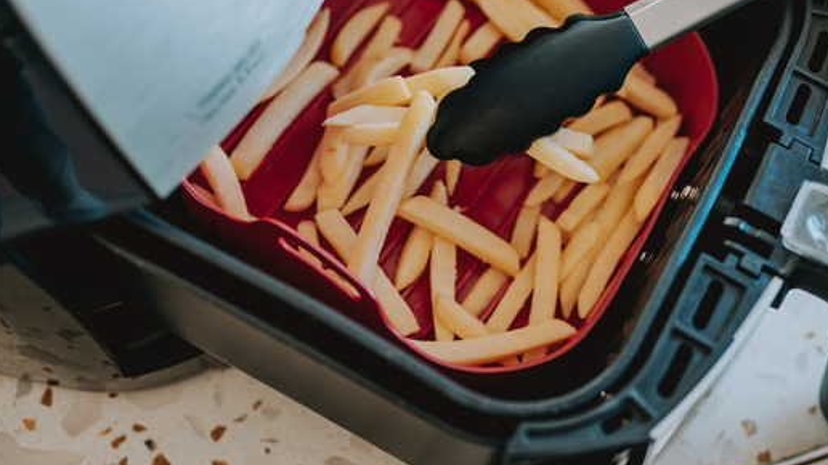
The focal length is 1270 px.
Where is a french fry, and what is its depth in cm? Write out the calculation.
Pixel: (390, 186)
Endpoints: (358, 276), (426, 93)
Span in pixels = sqrt((426 - 358)**2 + (276 - 93)**2) = 195 px
Real span ~ 7.6 cm
Depth = focal length * real span / span in pixels = 1270 * 7.6 / 195 = 49.5 cm
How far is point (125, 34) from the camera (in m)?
0.360
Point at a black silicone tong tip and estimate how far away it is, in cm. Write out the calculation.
Pixel: (535, 87)
Endpoints: (427, 148), (634, 29)
Span in pixels = sqrt((634 - 427)**2 + (148 - 29)**2) = 239 px
Real span ~ 9.1 cm
Depth = focal length * real span / span in pixels = 1270 * 9.1 / 239 = 48.4 cm
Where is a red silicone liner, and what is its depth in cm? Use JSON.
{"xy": [419, 10], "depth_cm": 60.2}
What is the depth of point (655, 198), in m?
0.523
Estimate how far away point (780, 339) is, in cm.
57.5
